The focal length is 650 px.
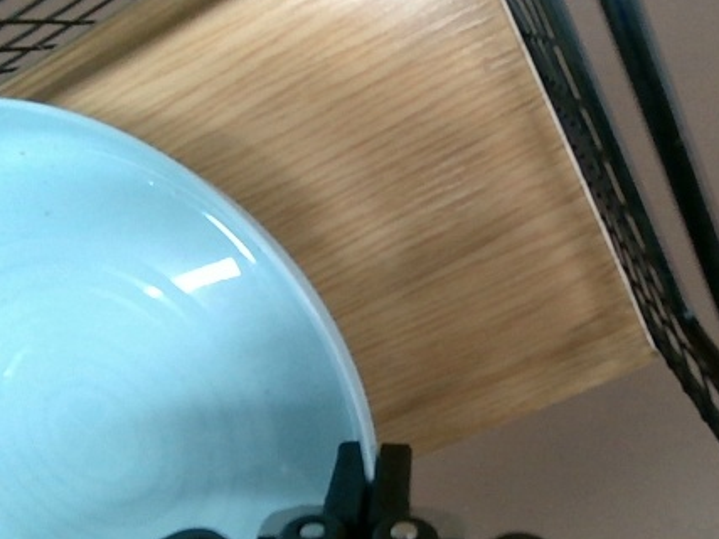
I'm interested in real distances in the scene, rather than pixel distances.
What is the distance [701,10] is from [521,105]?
18.4 cm

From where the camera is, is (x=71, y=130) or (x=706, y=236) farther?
(x=71, y=130)

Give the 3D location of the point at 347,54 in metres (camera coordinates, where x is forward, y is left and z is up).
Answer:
(0.174, 0.003, 0.057)

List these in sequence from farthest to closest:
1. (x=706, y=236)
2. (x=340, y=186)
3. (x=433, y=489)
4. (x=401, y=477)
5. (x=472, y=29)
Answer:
(x=433, y=489), (x=340, y=186), (x=472, y=29), (x=401, y=477), (x=706, y=236)

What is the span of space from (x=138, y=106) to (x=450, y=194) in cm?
9.0

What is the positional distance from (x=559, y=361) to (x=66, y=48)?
16.8 cm

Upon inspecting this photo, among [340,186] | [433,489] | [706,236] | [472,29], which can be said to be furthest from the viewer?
[433,489]

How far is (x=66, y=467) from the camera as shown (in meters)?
0.20

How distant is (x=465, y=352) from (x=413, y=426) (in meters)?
0.03

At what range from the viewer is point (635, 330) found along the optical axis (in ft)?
0.63

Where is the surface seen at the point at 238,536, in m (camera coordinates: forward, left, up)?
(0.191, 0.034, -0.076)

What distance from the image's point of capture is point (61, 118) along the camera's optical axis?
0.15 m

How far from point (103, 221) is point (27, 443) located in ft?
0.26

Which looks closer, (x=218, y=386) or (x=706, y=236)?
(x=706, y=236)

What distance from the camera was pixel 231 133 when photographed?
186 mm

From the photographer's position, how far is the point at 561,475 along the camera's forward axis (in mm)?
394

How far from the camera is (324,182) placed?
188 mm

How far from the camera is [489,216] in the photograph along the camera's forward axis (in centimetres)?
18.5

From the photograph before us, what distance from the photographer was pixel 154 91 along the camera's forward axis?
0.18 metres

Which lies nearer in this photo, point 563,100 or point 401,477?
point 401,477

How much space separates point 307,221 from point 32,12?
0.417 feet

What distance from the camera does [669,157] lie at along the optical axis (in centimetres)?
8.6

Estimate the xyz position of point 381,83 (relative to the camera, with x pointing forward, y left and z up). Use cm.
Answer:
(17.5, -0.6, 5.0)
